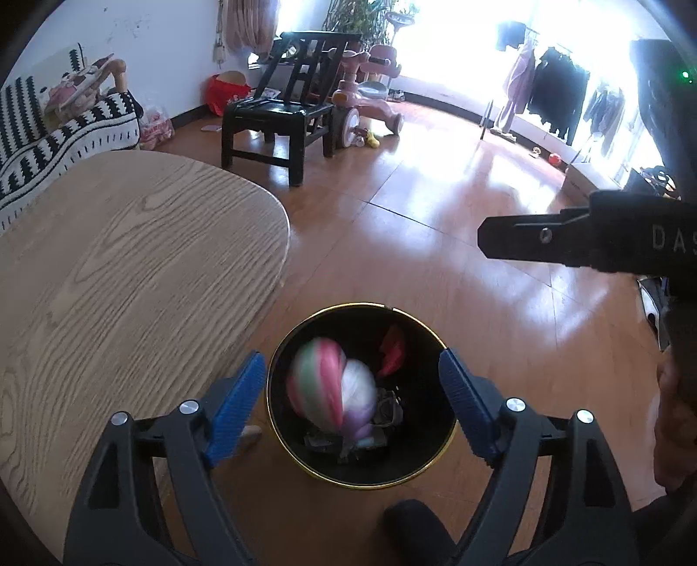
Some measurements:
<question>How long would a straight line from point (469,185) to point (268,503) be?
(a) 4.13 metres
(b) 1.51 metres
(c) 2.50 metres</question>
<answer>(b)</answer>
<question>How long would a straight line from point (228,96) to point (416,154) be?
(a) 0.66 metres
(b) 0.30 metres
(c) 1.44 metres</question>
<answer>(c)</answer>
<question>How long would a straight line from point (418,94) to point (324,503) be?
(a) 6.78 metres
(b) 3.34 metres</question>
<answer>(b)</answer>
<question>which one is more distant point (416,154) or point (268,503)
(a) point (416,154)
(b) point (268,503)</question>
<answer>(a)</answer>
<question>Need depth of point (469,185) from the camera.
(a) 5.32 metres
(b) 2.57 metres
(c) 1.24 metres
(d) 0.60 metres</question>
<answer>(c)</answer>
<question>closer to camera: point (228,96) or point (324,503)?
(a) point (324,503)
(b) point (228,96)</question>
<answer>(a)</answer>
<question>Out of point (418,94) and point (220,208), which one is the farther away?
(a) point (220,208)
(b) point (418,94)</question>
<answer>(b)</answer>
